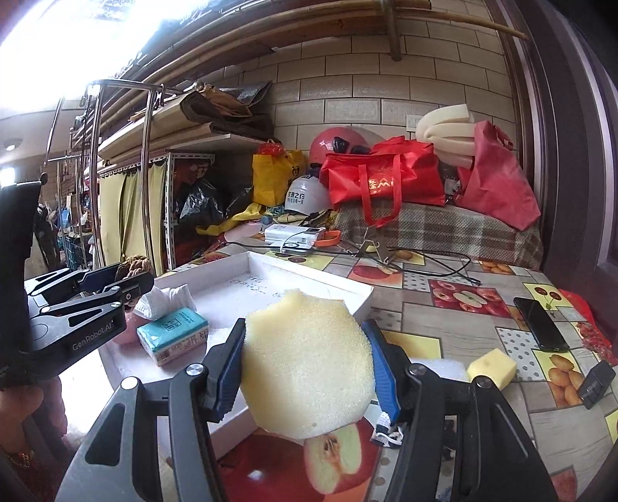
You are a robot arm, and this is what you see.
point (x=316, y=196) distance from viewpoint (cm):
89
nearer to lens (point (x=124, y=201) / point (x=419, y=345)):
point (x=419, y=345)
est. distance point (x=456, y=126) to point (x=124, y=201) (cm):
166
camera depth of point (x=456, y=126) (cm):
57
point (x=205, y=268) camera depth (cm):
37
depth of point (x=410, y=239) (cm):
69
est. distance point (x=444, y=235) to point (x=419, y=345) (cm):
52
